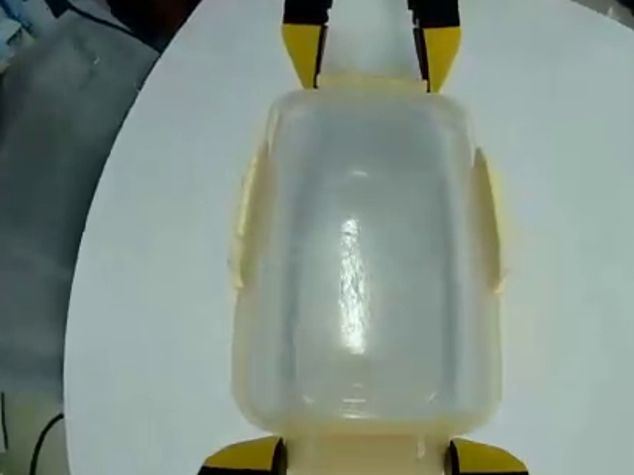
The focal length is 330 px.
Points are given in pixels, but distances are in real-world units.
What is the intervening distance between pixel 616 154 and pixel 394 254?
0.918ft

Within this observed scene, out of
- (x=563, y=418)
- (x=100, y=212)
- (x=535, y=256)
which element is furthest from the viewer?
(x=100, y=212)

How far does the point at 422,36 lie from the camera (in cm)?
14.7

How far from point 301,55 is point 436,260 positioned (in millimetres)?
142

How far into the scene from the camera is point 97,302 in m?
0.231

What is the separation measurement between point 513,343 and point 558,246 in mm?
86

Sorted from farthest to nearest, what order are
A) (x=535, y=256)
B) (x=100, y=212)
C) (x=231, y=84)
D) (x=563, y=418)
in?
1. (x=231, y=84)
2. (x=100, y=212)
3. (x=535, y=256)
4. (x=563, y=418)

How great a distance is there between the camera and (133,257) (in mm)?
241

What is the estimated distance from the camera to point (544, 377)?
0.163 meters

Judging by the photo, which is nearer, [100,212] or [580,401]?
[580,401]

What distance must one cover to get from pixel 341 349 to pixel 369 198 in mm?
94

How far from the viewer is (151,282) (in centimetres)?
22.9

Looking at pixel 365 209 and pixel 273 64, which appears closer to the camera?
pixel 365 209

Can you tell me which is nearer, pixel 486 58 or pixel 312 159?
pixel 312 159

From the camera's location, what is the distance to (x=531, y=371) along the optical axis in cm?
16.7

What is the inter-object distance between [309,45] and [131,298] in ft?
0.704

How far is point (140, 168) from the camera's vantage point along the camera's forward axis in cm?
27.8

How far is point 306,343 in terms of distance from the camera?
0.566 feet

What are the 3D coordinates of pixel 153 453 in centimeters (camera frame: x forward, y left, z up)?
(17.7, 12.6, -14.7)

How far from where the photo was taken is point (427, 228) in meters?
0.192

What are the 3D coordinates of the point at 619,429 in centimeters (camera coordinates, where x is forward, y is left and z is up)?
(13.3, -22.3, -13.6)

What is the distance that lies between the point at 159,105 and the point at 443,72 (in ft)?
0.965

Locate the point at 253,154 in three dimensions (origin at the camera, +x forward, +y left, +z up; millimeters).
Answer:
(261, 53, 68)
